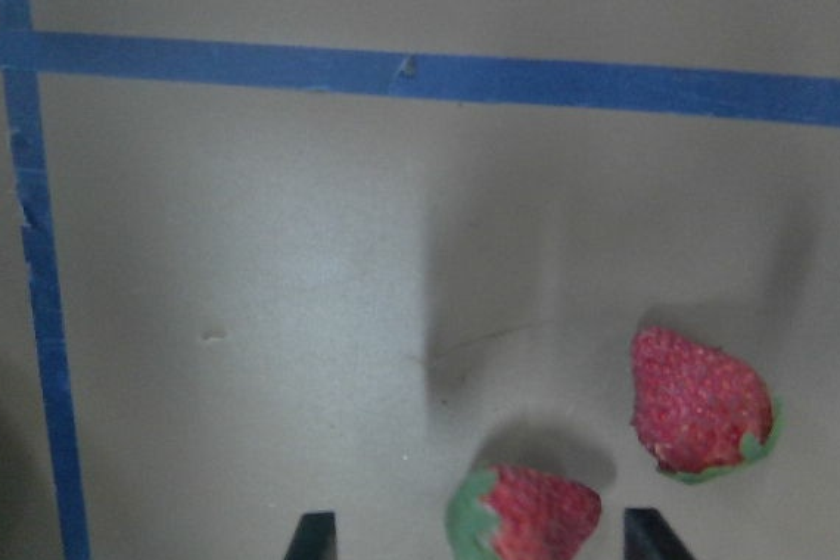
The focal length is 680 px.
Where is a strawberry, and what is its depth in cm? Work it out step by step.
Pixel: (518, 522)
Opposite edges: (446, 511), (577, 546)
Apparent size = √((577 - 446)² + (546 - 511)²) = 136 px
Actual size ≈ 3.5 cm
Distance from the camera = focal length · actual size / apparent size = 680 · 3.5 / 136 = 17.5 cm
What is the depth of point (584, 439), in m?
0.180
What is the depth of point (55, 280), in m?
0.190
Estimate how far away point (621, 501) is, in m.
0.184
